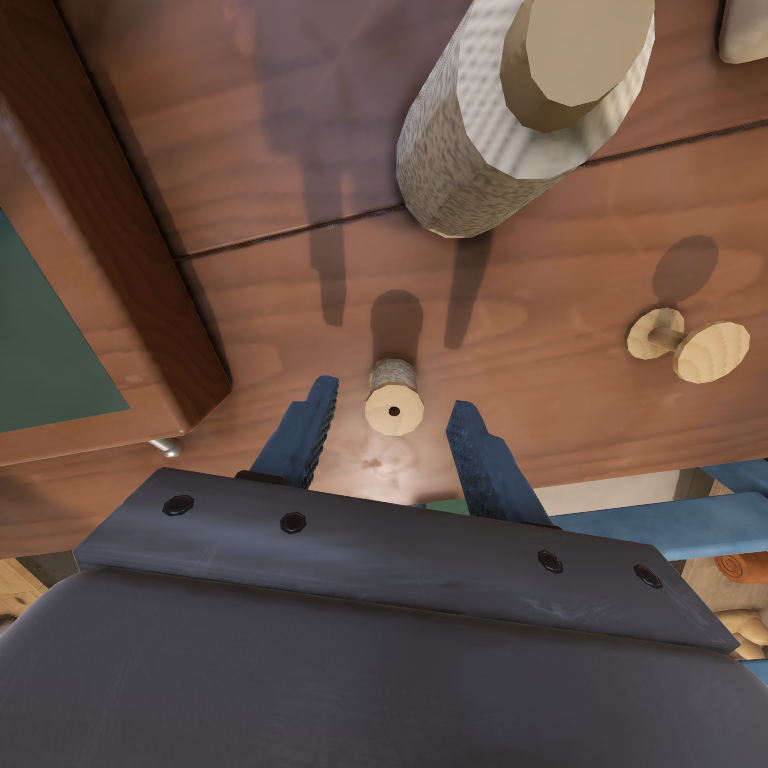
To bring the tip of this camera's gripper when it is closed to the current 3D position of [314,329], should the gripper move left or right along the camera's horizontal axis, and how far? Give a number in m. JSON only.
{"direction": "left", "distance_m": 0.046}

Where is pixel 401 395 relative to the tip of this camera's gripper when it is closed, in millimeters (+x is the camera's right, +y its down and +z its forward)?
(3, -5, -7)

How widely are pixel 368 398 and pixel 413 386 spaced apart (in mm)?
25

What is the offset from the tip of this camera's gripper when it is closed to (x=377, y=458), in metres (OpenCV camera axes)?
(-0.010, 0.042, 0.060)

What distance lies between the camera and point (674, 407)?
0.625 ft

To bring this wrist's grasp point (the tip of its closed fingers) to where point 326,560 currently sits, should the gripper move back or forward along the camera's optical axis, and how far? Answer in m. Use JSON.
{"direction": "back", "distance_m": 0.102}

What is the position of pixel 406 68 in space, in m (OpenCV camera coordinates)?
(0.009, -0.132, 0.125)

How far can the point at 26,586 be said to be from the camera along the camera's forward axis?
1144 mm

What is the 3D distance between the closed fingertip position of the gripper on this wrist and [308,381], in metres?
0.064

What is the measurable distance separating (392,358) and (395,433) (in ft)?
0.151

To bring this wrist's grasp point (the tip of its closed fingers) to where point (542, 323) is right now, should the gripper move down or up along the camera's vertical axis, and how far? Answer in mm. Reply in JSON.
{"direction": "up", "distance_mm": 45}

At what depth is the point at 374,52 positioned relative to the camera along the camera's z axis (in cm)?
12.3

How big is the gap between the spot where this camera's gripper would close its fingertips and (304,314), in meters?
0.073

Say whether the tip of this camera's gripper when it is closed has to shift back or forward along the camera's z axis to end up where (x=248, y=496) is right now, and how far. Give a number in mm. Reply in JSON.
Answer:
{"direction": "back", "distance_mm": 94}

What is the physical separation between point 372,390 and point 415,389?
2.1 centimetres

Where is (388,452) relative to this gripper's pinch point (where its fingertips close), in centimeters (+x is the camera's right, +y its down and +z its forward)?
(-0.2, 3.7, 5.7)

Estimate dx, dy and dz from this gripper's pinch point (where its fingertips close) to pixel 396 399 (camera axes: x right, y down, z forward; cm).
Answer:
(0.1, -0.3, -0.6)

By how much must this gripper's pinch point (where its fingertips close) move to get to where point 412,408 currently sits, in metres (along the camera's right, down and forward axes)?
(0.009, 0.001, -0.004)

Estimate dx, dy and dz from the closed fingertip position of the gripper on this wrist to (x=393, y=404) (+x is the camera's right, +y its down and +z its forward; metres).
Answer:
(-0.001, -0.001, -0.005)

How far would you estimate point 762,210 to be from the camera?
0.472ft
